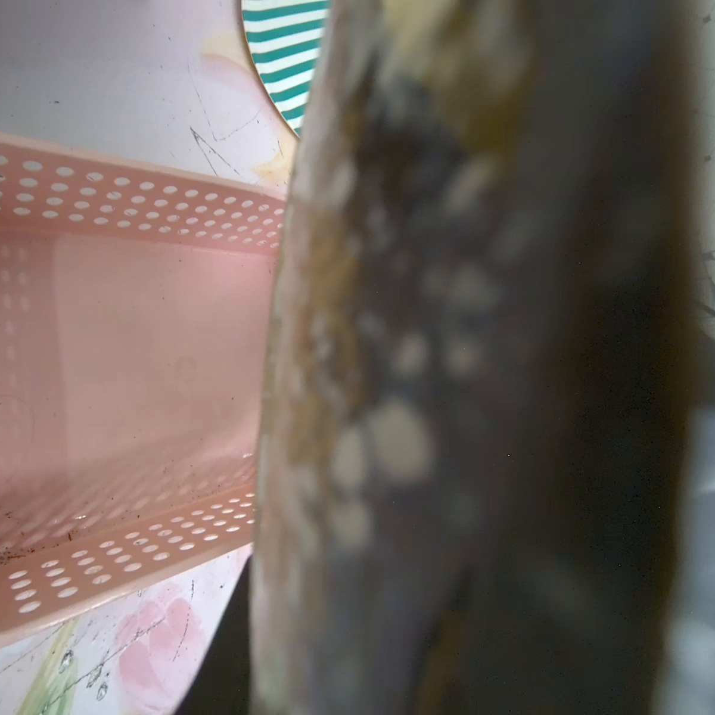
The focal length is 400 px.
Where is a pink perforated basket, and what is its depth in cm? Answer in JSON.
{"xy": [108, 383], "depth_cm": 27.4}
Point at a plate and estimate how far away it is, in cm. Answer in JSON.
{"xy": [288, 52], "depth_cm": 44.4}
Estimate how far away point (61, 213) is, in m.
0.250
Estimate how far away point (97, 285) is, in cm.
28.0
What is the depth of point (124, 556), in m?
0.222
